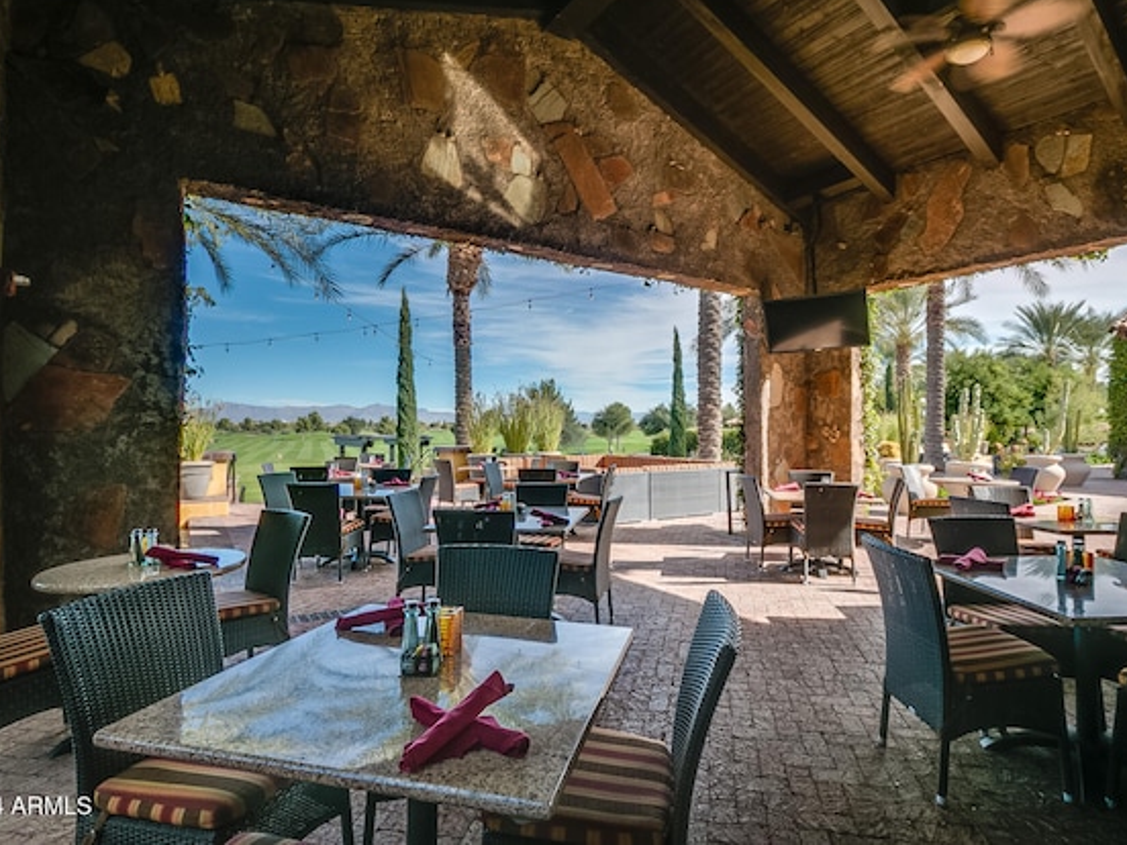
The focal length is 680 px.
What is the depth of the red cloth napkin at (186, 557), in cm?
313.7
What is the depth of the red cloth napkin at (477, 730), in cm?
133.3
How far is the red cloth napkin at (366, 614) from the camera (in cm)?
216.8
